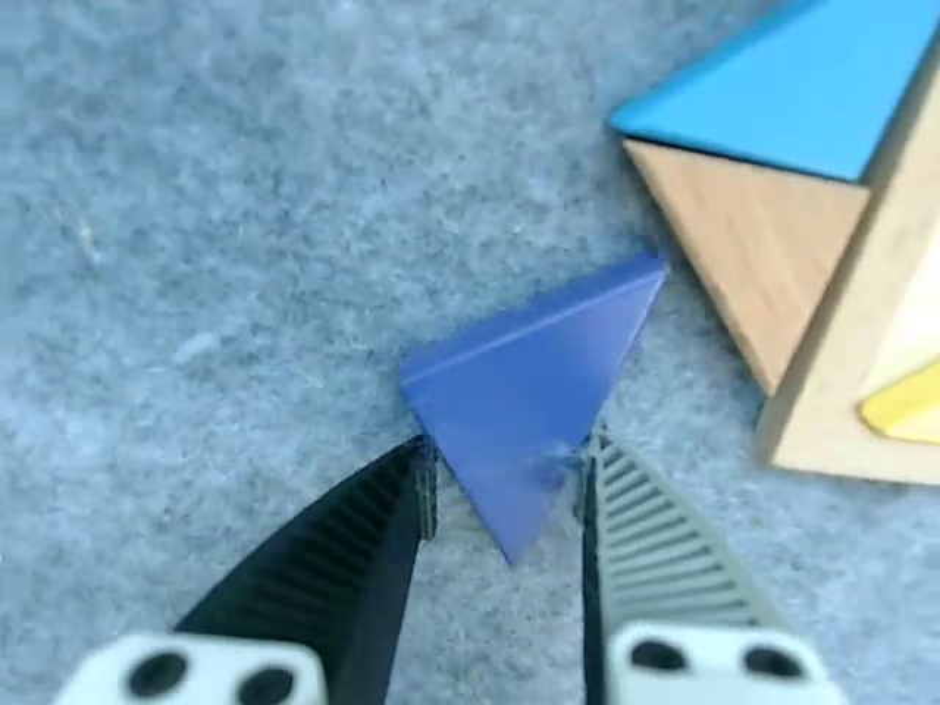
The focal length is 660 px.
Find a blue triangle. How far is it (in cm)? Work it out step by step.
Position in the image: (507, 395)
Edges: (444, 341), (595, 416)
Size in the image = √((595 - 444)² + (416 - 341)²) = 169 px
True size ≈ 2.8 cm
Depth = focal length · true size / size in the image = 660 · 2.8 / 169 = 10.9 cm
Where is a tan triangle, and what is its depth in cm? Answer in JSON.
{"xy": [761, 231], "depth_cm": 9.2}
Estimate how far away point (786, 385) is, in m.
0.11
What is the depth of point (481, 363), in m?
0.10
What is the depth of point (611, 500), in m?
0.10
